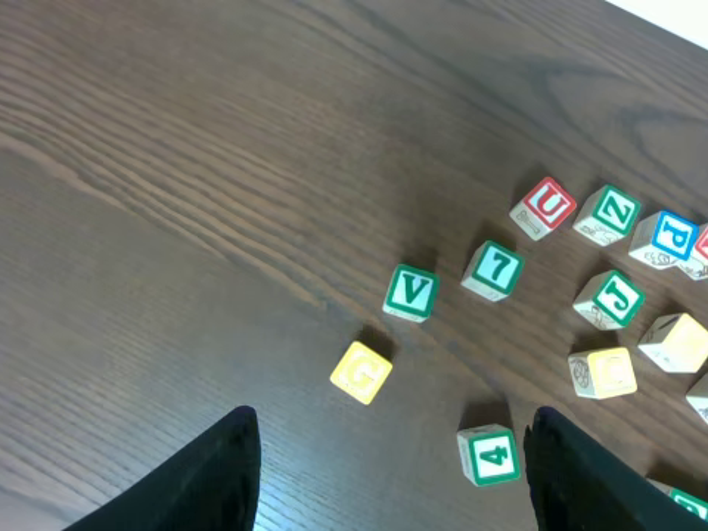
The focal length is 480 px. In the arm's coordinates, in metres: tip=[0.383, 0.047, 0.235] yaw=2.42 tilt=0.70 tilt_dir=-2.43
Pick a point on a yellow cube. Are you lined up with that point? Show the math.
Yellow cube: pixel (360, 370)
Where the gripper would land if it went straight down: (350, 397)
Gap right in the image ≈ 0.007 m
Gap up in the image ≈ 0.017 m
Image right, in the arm's axes = (cos(yaw), sin(yaw)) = (cos(2.42), sin(2.42)) = (-0.751, 0.661)
Image up, in the arm's axes = (-sin(yaw), cos(yaw)) = (-0.661, -0.751)
Move = gap right · image right + gap up · image up = 0.007 · (-0.751, 0.661) + 0.017 · (-0.661, -0.751) = (-0.016, -0.008) m
New position = tip + move = (0.383, 0.047) + (-0.016, -0.008) = (0.367, 0.039) m
Distance to move = √((-0.016)² + (-0.008)²) = 0.018 m
Lined up (within 0.02 m)? 0.018 < 0.02, so yes
